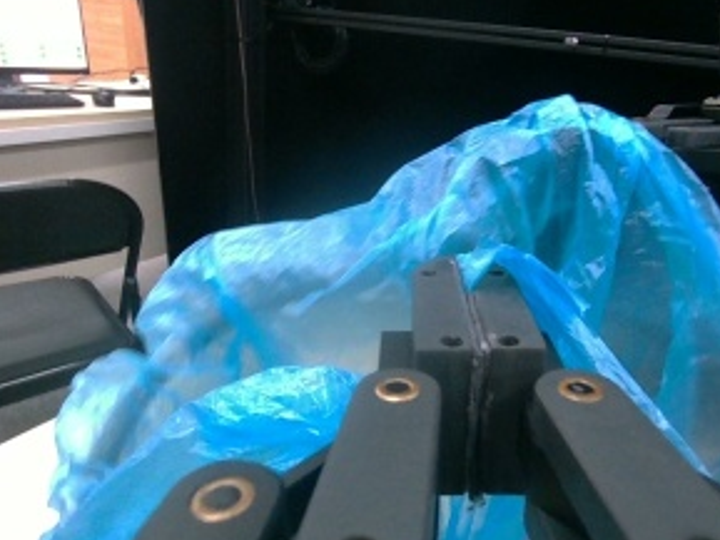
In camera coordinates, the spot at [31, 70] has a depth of 1.8 m.
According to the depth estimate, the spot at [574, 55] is 1.2 m from the camera.
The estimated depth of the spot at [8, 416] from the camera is 1.4 m.
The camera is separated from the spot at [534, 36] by 1.2 m.
